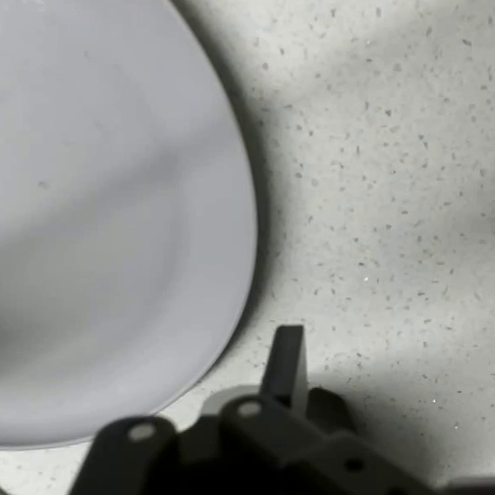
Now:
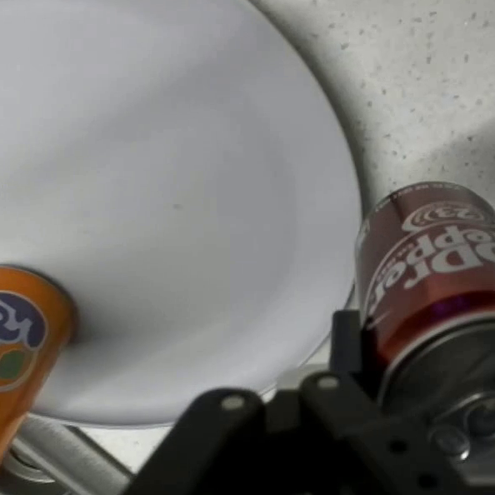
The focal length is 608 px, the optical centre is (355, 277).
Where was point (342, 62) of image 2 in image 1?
[229, 14]
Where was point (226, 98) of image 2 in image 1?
[90, 53]
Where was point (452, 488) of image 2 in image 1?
on the gripper
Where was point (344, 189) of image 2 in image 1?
[234, 167]
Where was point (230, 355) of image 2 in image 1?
[117, 367]
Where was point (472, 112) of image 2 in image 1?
[388, 81]
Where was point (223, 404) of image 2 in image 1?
on the gripper
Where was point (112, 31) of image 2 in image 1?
out of view
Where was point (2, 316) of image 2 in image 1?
out of view
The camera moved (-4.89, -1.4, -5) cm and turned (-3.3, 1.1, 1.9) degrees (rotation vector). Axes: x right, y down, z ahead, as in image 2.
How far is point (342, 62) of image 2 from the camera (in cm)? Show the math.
Match in image 1: (229, 14)
Lens distortion: small
With the camera's turn undone = (229, 14) rotated by (3.3, -1.1, -1.9) degrees = (204, -25)
Shift in x = 204 - 342 = -138 px
Pixels from centre = 204 - 355 = -151 px
Depth = (focal length · move right - pixels from centre · move ahead) / shift = (608 · (-4.89) - (-151) · (-5)) / (-138) = (-2973.12 - 755) / (-138) = -3728.12 / (-138) = 27.0 cm
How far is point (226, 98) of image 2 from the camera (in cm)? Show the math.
Match in image 1: (90, 53)
Lens distortion: small
With the camera's turn undone = (90, 53) rotated by (3.3, -1.1, -1.9) degrees = (62, 20)
Shift in x = 62 - 226 = -164 px
Pixels from centre = 62 - 355 = -293 px
Depth = (focal length · move right - pixels from centre · move ahead) / shift = (608 · (-4.89) - (-293) · (-5)) / (-164) = (-2973.12 - 1465) / (-164) = -4438.12 / (-164) = 27.1 cm
